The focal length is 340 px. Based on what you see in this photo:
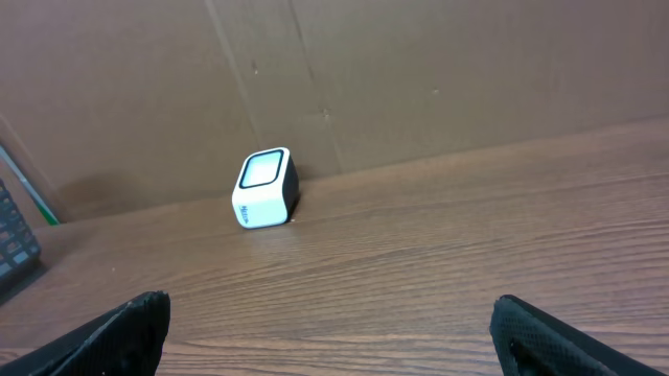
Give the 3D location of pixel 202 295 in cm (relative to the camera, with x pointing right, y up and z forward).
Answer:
(-16.6, -13.9, 43.3)

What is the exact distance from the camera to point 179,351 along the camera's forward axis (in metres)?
0.357

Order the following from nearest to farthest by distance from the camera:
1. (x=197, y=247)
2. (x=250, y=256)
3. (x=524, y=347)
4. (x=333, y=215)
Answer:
(x=524, y=347)
(x=250, y=256)
(x=333, y=215)
(x=197, y=247)

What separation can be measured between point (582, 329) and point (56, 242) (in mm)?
957

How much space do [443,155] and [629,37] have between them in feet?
0.973

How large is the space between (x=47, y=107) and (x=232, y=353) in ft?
2.460

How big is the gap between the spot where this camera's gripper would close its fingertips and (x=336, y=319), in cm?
26.1

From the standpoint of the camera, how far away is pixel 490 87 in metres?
0.534

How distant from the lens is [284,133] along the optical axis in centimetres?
64.7

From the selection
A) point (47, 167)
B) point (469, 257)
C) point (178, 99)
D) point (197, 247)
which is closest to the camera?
point (469, 257)

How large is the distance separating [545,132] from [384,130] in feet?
0.855

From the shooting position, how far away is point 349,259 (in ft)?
1.360

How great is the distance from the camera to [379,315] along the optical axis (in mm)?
324

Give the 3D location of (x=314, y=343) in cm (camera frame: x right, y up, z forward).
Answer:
(-1.6, -14.8, 31.8)

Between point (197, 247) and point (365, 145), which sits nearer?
point (197, 247)

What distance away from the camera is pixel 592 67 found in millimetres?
494

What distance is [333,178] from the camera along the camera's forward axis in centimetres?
64.9

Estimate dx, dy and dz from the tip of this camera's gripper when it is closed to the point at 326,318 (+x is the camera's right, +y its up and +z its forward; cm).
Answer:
(-0.5, -9.8, 24.7)

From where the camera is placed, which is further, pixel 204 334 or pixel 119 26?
pixel 119 26

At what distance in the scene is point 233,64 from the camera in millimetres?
605

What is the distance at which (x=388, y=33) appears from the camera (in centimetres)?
52.9

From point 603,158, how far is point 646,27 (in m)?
0.189

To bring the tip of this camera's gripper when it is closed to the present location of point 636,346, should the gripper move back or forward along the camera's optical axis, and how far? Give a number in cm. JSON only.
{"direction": "forward", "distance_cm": 14.4}

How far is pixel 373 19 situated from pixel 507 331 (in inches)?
20.85

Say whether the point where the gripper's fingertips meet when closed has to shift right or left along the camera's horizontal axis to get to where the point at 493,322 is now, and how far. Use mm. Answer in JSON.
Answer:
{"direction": "right", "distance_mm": 46}

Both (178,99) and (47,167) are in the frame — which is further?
(47,167)

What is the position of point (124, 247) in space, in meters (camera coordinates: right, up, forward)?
(-0.392, -0.115, 0.638)
